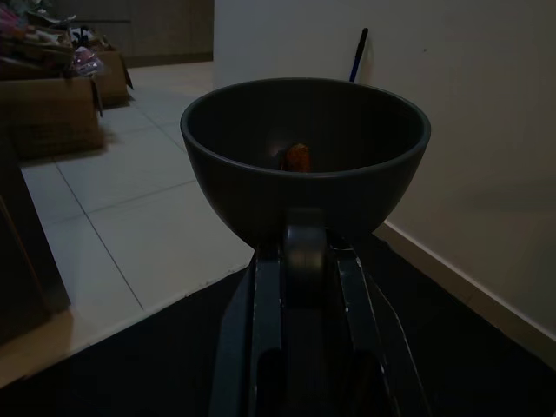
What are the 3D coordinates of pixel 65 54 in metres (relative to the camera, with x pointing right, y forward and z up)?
(-0.887, 1.457, 0.627)

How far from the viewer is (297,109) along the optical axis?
0.624ft

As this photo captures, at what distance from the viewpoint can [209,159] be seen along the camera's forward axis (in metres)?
0.108

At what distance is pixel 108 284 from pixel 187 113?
3.667 feet

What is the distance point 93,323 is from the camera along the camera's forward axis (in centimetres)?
99.4

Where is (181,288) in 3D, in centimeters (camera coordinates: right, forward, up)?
(-31.6, 112.6, -26.1)

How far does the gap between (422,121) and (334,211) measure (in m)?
0.057

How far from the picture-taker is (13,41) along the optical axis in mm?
1349

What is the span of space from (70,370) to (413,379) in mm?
1062

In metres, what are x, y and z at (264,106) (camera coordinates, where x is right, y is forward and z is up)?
(-0.009, 0.185, 0.052)

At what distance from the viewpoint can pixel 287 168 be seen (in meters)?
0.162

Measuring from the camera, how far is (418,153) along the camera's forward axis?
11.3 cm

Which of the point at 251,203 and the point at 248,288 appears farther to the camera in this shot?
the point at 251,203

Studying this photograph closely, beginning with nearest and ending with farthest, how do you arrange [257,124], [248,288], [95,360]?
[248,288] → [257,124] → [95,360]

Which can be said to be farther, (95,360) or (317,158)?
(95,360)

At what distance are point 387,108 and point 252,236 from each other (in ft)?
0.304

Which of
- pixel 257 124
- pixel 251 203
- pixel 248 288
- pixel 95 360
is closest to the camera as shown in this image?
pixel 248 288

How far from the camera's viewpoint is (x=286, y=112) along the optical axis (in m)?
0.190

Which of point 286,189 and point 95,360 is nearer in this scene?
point 286,189

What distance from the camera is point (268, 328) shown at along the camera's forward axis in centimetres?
6.8

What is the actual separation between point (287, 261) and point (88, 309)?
1.129 metres

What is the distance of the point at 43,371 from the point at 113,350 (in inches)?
6.28

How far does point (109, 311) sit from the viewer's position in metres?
1.029
